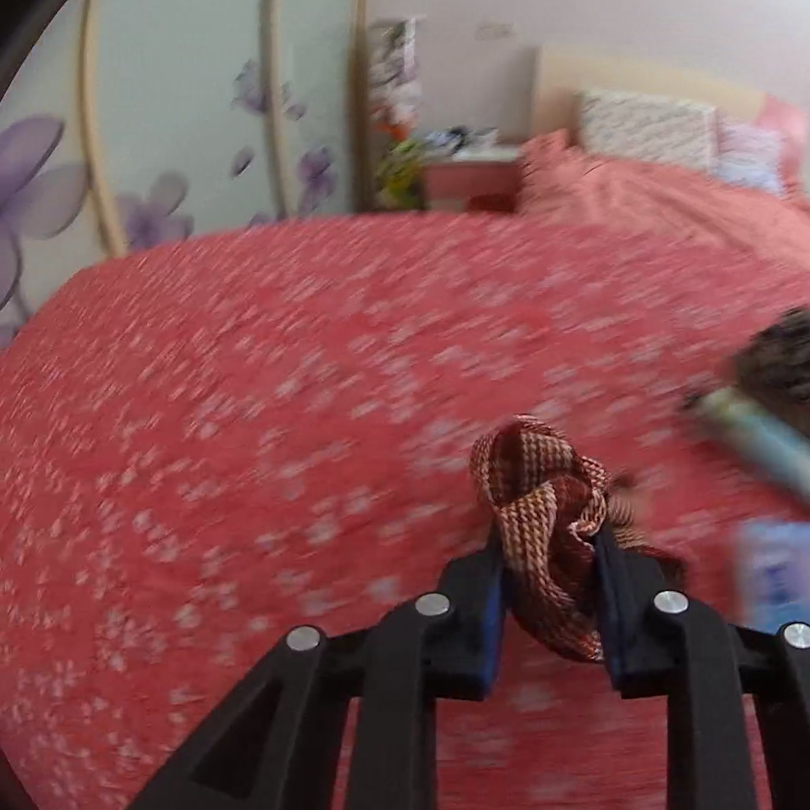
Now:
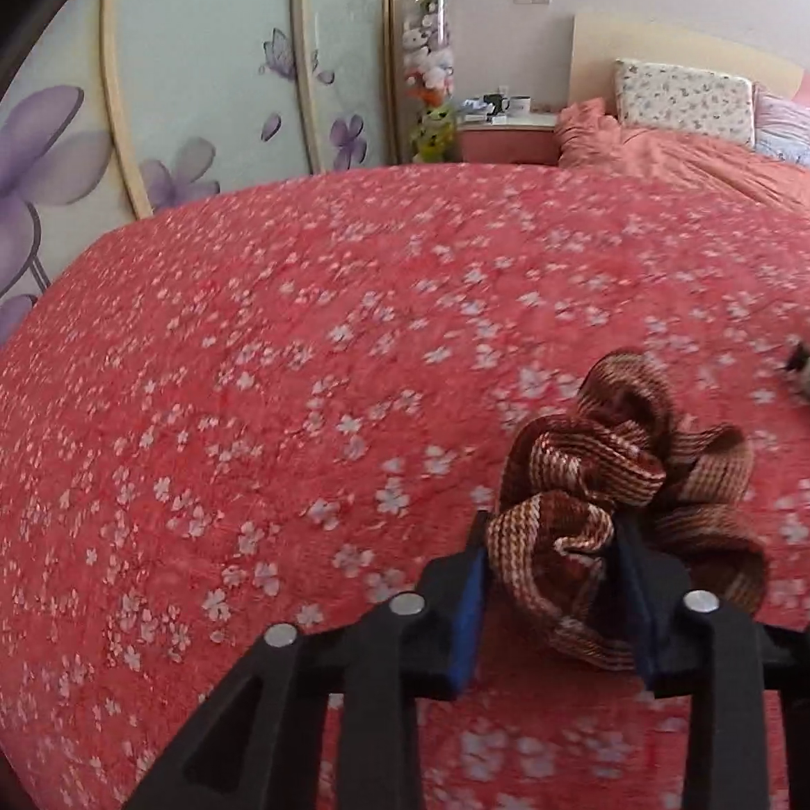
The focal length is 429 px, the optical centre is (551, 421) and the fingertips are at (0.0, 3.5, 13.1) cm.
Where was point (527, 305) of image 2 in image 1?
[446, 359]
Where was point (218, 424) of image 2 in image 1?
[188, 466]
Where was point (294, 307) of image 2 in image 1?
[251, 360]
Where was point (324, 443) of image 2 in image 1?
[272, 484]
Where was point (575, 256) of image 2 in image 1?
[497, 308]
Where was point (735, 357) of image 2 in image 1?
[635, 400]
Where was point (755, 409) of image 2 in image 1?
[645, 450]
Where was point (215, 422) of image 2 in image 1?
[185, 464]
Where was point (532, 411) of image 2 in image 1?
[439, 457]
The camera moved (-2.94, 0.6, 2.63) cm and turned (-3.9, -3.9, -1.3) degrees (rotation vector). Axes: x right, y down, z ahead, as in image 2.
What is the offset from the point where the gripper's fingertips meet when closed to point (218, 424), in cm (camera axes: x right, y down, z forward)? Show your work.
In image 1: (188, 466)
Lens distortion: too large to triangulate
Depth ≈ 14.4 cm
Right of the camera ≈ -14.4 cm
Down from the camera ≈ 0.1 cm
From the fingertips = (right, down, depth) - fingertips = (-14.4, 0.1, 14.4) - (0.0, 3.5, 13.1) = (-14.4, -3.4, 1.3) cm
Would the fingertips close on that exact spot? no
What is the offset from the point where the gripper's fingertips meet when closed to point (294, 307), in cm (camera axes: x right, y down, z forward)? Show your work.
In image 1: (251, 360)
Lens distortion: too large to triangulate
Depth ≈ 19.4 cm
Right of the camera ≈ -13.8 cm
Down from the camera ≈ -6.1 cm
From the fingertips = (right, down, depth) - fingertips = (-13.8, -6.1, 19.4) - (0.0, 3.5, 13.1) = (-13.8, -9.6, 6.3) cm
Would the fingertips close on that exact spot? no
